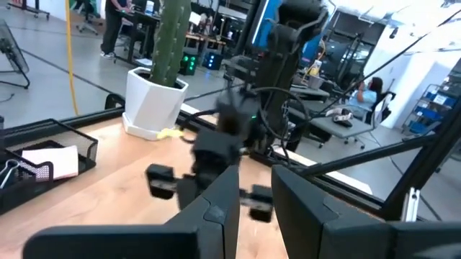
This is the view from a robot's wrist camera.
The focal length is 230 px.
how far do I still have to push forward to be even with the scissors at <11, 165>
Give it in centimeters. About 17.8 cm.
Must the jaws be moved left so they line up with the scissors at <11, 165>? Yep
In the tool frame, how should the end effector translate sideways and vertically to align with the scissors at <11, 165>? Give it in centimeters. Left by 30.6 cm; down by 9.2 cm.
